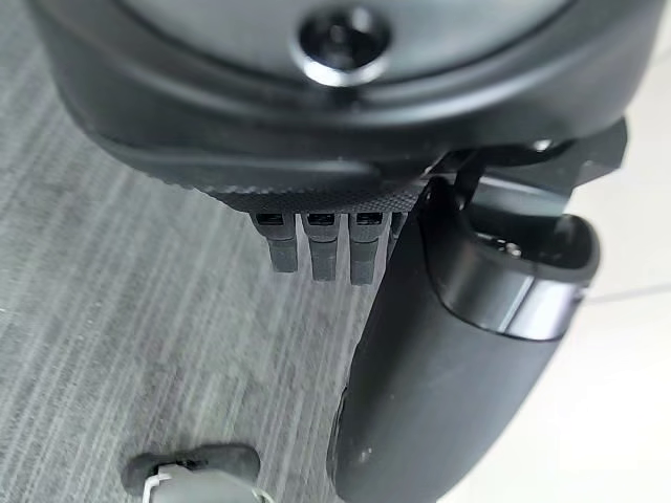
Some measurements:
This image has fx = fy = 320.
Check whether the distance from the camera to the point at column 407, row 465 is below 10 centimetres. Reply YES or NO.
YES
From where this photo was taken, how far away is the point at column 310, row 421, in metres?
0.566 metres
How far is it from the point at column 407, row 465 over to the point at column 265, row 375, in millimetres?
525 millimetres
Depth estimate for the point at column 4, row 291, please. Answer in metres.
0.444 metres
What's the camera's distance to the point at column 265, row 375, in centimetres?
55.2 centimetres
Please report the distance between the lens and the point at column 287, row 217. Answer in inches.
4.8 inches
